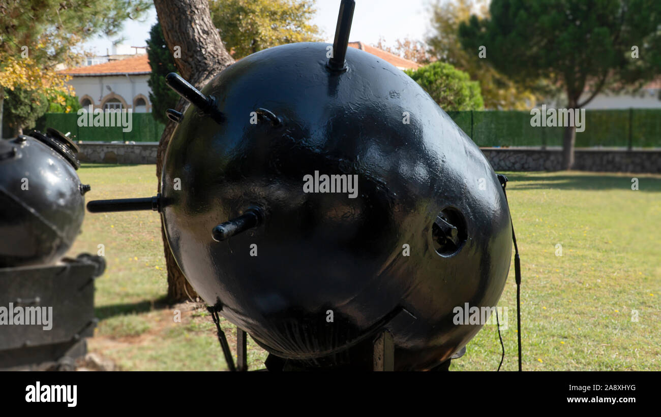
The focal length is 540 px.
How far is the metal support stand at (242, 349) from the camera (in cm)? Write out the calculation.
Edges: (241, 329), (242, 371)
Real size ≈ 22.8 cm
Size in pixels = √((242 - 241)² + (371 - 329)²) = 42 px
Depth = focal length · real size / size in pixels = 540 · 22.8 / 42 = 293.1 cm
